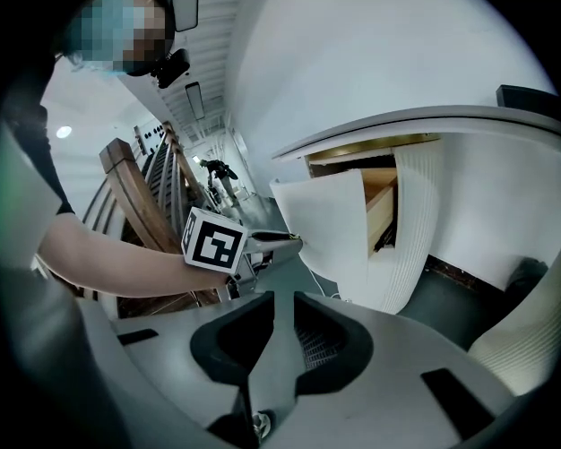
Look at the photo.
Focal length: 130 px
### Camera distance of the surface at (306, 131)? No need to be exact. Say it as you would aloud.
thirty-eight inches

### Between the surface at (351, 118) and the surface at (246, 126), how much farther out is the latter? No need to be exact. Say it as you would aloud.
fifty-four inches

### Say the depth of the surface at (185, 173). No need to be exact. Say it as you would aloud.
eighty-five inches

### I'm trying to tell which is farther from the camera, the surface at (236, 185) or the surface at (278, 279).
the surface at (236, 185)

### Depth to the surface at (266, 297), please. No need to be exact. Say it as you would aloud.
four inches

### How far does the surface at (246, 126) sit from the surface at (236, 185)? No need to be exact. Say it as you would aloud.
one hundred four inches

